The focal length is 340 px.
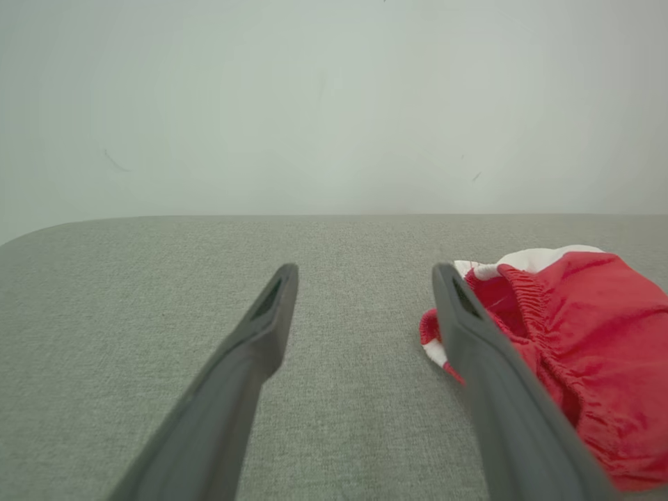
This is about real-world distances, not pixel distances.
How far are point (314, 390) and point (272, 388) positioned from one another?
0.075 feet

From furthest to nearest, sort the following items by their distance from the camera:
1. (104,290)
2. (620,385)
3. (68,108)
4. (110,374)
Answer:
(68,108), (104,290), (110,374), (620,385)

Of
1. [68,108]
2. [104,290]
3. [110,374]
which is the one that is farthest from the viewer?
[68,108]

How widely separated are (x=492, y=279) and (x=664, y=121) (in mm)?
591

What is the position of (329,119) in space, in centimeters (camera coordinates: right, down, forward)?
(-0.6, -18.7, 48.1)

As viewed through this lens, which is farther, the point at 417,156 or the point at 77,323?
the point at 417,156

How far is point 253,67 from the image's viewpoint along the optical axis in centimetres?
44.6

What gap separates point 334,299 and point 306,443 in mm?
101

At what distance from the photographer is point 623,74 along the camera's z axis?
463 millimetres

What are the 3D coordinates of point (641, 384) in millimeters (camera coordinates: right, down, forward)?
(141, 62, 143)

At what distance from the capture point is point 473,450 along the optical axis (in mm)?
158

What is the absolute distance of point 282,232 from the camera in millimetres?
342

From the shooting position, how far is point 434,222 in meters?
0.370

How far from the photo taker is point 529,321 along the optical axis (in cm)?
16.5

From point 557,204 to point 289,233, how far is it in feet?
1.619

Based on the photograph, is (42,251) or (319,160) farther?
(319,160)

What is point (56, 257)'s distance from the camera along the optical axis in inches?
12.41

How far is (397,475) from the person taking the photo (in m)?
0.151

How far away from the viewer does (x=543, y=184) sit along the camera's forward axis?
54.6 cm

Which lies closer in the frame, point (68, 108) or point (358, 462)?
point (358, 462)

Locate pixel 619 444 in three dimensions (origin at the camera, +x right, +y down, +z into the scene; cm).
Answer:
(11.3, 7.7, 12.4)

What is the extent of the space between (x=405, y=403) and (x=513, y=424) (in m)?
0.129

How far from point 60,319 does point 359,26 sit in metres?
0.442
